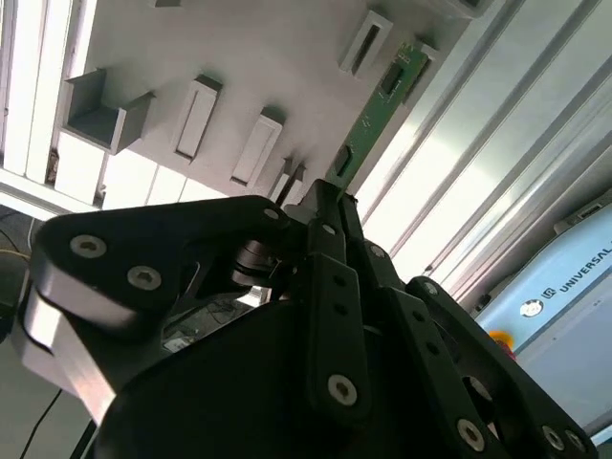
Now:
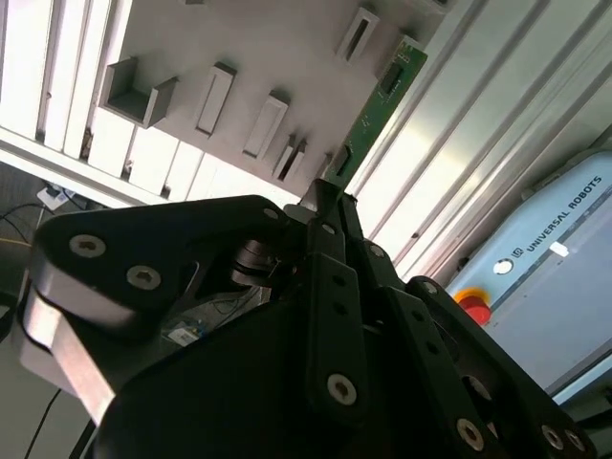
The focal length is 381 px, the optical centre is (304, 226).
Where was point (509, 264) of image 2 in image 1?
[538, 305]
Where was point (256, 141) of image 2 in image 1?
[247, 165]
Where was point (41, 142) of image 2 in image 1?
[1, 165]
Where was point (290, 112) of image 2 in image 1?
[285, 133]
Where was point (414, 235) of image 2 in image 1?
[428, 268]
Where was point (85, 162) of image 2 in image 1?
[52, 187]
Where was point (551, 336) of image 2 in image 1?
[582, 380]
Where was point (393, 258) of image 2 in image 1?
hidden
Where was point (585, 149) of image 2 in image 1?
out of view
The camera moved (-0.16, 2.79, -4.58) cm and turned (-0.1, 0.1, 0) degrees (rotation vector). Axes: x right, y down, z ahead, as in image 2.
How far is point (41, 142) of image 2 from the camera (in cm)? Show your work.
In image 1: (1, 165)
Lens distortion: small
Without the rotation = (1, 165) rotated by (0.1, -0.1, 0) degrees = (0, 164)
Disparity in x = 0 - 41 = -41 px
Pixels from centre = 0 - 304 = -304 px
Depth = (focal length * move right - pixels from centre * move ahead) / disparity = (381 * (-0.16) - (-304) * (-4.58)) / (-41) = (-60.96 - 1392.32) / (-41) = -1453.28 / (-41) = 35.4 cm
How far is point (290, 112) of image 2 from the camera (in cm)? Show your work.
In image 1: (285, 133)
Lens distortion: small
Without the rotation = (285, 133) rotated by (0.1, -0.1, 0) degrees = (284, 132)
Disparity in y = 132 - 112 = 20 px
Pixels from centre = 132 - 226 = -94 px
Depth = (focal length * move down - pixels from centre * move ahead) / disparity = (381 * 2.79 - (-94) * (-4.58)) / 20 = (1062.99 - 430.52) / 20 = 632.47 / 20 = 31.6 cm
